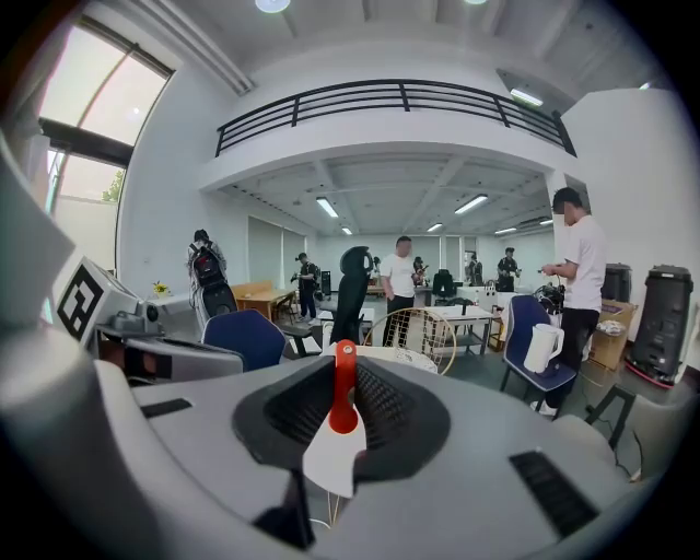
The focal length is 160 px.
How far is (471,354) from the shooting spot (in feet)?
5.261

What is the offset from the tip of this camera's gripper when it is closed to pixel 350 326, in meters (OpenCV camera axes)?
(0.023, 0.264, 0.933)

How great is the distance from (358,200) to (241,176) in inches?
103.80

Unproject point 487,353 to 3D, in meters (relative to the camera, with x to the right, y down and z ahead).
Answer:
(1.690, 0.930, 1.553)

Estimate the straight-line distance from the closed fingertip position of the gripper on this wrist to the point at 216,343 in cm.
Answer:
82.4

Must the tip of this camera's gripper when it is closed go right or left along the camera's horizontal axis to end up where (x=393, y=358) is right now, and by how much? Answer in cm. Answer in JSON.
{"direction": "right", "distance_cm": 15.0}

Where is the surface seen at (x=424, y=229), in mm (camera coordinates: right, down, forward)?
(2353, -1480, 4697)

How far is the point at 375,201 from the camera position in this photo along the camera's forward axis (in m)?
3.859

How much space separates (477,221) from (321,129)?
492.7cm

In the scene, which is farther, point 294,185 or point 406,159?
point 294,185

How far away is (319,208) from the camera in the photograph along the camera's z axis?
165.46 inches

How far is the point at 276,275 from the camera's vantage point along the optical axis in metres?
4.505

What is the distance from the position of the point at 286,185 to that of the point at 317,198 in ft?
2.362

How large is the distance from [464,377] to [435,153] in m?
2.826

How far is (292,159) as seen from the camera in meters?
1.695

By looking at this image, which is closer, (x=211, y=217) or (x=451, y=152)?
(x=451, y=152)

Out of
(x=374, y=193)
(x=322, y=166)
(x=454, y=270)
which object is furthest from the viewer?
(x=454, y=270)

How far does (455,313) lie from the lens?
164.4cm

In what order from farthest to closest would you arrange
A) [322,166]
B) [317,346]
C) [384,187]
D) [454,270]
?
1. [454,270]
2. [384,187]
3. [322,166]
4. [317,346]

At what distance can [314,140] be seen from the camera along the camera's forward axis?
1568mm

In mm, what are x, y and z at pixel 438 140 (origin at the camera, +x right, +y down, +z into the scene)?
(973, -1483, 1355)

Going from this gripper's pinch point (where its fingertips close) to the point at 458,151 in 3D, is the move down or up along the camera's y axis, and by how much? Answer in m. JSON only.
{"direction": "up", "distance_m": 1.508}

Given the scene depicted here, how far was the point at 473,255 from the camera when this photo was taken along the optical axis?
14.521ft

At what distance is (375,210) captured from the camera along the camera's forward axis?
173.35 inches

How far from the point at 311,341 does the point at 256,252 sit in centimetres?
329.0

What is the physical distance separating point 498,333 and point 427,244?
3403 mm
